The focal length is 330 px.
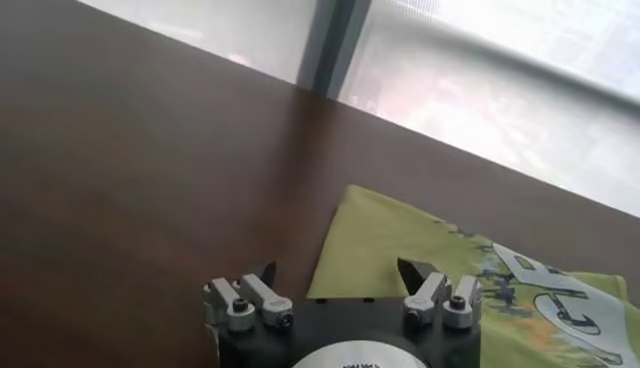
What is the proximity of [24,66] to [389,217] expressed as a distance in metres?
0.375

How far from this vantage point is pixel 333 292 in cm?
21.4

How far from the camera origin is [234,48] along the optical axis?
73.0 centimetres

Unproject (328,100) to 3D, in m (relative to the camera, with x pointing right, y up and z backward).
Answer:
(0.008, 0.127, -0.469)

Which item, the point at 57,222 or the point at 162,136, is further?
the point at 162,136

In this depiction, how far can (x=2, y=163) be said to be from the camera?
0.220 meters

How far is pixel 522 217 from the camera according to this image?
1.220 ft

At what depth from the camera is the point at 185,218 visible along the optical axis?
0.230 metres

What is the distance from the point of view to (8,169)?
217mm

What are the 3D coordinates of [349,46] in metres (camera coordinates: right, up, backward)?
(0.056, 0.302, -0.693)

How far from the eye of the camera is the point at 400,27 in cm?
66.6

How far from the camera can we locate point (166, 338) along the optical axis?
16.5 cm

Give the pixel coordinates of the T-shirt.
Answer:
[400, 250]

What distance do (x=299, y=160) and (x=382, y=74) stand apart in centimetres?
47.4

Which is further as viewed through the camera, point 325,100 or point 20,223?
point 325,100

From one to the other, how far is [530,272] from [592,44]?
0.587m

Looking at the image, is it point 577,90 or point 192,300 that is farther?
point 577,90

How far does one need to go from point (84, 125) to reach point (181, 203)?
0.400 feet
